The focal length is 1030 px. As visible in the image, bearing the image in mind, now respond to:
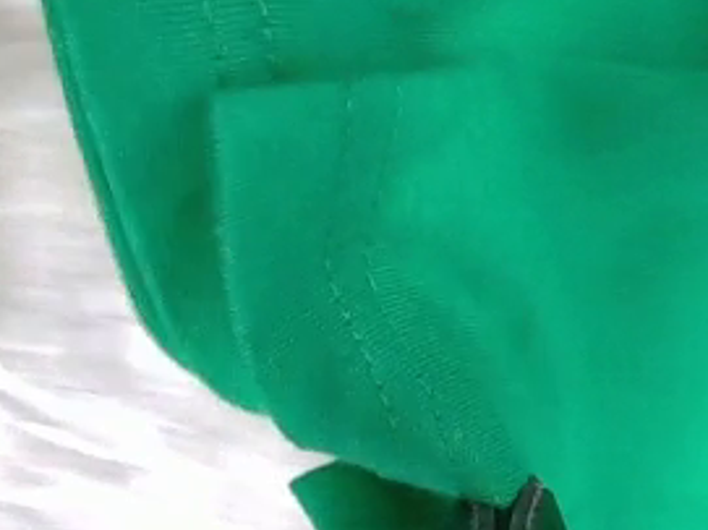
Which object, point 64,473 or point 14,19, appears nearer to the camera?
point 14,19

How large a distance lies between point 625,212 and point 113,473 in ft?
0.36

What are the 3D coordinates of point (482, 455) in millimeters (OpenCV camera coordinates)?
(22, 33, 177)

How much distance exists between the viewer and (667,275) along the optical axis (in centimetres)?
18.2

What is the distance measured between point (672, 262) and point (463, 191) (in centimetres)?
4.1

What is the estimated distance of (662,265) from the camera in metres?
0.18

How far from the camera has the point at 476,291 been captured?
17.9 centimetres

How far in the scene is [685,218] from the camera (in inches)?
6.99

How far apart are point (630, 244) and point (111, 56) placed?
0.294 feet

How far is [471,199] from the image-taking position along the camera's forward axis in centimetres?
17.5

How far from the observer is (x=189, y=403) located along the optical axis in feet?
0.65

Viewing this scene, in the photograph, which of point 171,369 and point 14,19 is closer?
point 14,19

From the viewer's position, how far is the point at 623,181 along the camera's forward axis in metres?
0.18

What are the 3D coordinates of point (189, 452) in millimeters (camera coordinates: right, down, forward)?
(-31, 36, 203)

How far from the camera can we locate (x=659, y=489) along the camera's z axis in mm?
200

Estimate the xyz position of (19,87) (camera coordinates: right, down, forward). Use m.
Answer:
(-0.051, -0.027, 0.177)

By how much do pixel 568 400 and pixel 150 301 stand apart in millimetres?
77

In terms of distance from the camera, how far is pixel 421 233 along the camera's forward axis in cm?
17.4

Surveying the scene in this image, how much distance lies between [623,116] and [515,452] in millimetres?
63

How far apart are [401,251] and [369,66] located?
3.0 cm
